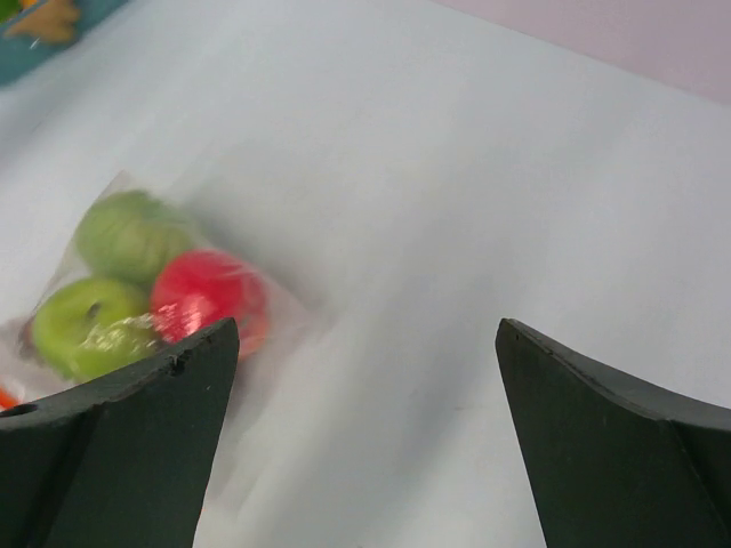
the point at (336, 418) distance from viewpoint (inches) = 15
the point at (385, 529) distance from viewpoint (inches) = 14
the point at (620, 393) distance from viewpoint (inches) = 3
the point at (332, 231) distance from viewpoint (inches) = 18
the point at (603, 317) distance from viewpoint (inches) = 16
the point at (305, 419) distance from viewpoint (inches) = 16
